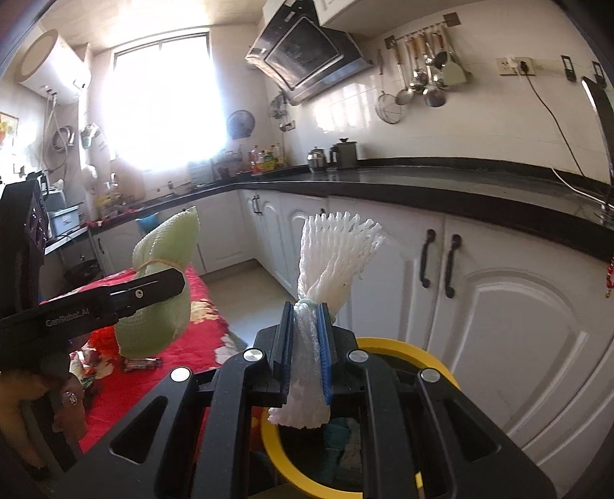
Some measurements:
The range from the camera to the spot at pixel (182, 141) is 189.2 cm.
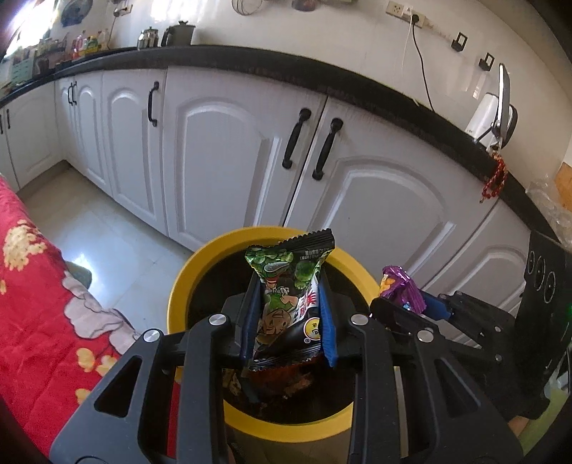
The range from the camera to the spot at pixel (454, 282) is 42.7 cm.
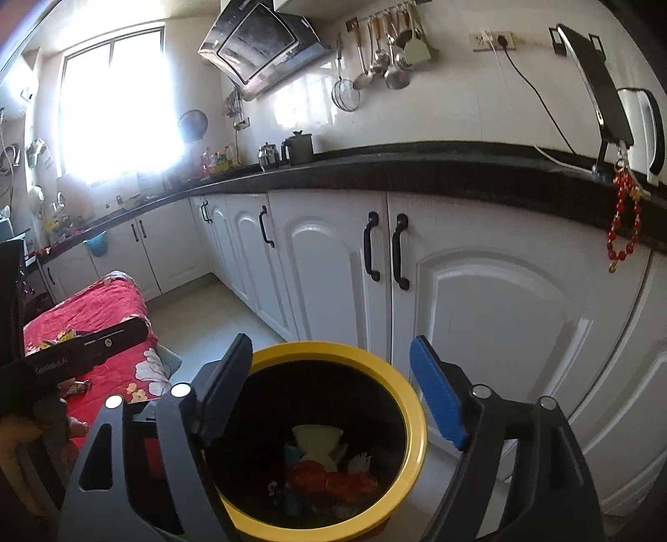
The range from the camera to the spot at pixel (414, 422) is 22.6 cm.
